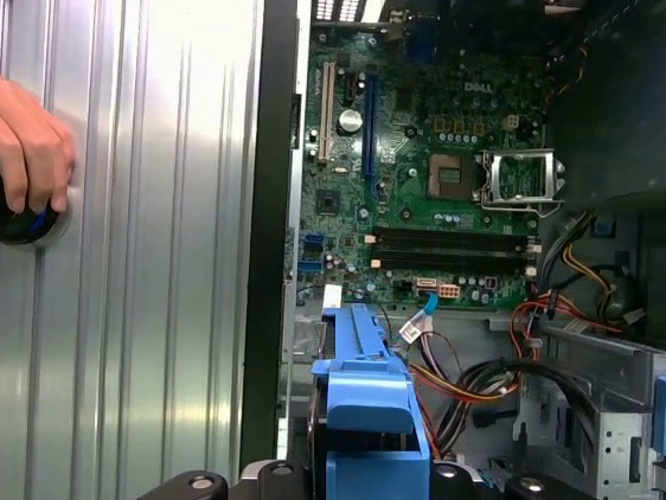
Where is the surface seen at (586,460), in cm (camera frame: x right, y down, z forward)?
(19.5, 16.2, 35.7)

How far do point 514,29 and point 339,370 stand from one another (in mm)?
327

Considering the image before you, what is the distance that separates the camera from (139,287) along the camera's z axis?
41.9cm

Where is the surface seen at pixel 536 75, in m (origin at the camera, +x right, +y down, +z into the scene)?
(0.189, -0.162, 0.437)

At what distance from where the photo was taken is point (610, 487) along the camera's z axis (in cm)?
28.6

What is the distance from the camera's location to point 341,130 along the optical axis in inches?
16.32

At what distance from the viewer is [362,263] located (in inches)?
16.49

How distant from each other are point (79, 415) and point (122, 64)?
31.9 cm

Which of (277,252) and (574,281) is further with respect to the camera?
(574,281)

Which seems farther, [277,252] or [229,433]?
[229,433]

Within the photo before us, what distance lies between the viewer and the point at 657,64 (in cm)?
31.3

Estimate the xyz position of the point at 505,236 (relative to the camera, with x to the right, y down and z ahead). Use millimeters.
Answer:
(156, -12, 426)

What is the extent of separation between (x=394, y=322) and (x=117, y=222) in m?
0.263

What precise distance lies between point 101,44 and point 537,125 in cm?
40.3

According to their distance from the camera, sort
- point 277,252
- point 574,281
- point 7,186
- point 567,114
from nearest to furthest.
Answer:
point 277,252 < point 7,186 < point 567,114 < point 574,281

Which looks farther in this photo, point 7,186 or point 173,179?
point 173,179

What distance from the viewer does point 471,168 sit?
1.406ft

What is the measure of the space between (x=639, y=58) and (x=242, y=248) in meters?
0.340

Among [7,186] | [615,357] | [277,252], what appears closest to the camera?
[277,252]

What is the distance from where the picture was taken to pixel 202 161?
42.6 centimetres

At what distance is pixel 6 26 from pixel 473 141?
0.430 m

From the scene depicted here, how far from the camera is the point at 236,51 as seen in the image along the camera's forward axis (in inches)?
16.95

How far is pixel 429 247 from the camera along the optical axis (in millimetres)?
421
